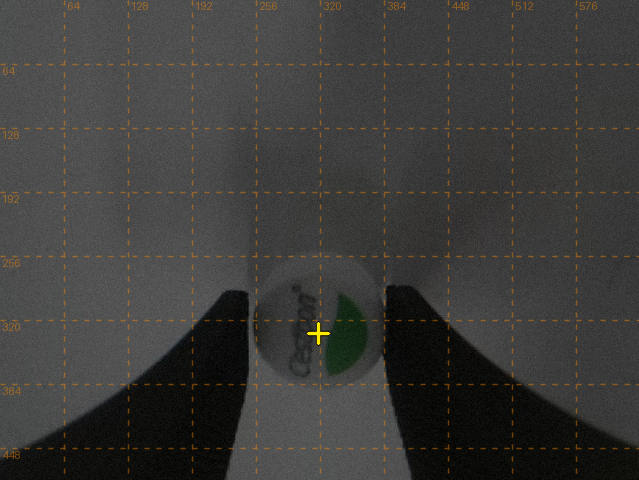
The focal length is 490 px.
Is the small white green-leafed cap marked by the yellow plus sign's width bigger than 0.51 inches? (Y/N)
Y
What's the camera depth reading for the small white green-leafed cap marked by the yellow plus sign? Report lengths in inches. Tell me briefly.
Approximately 4.3 inches.
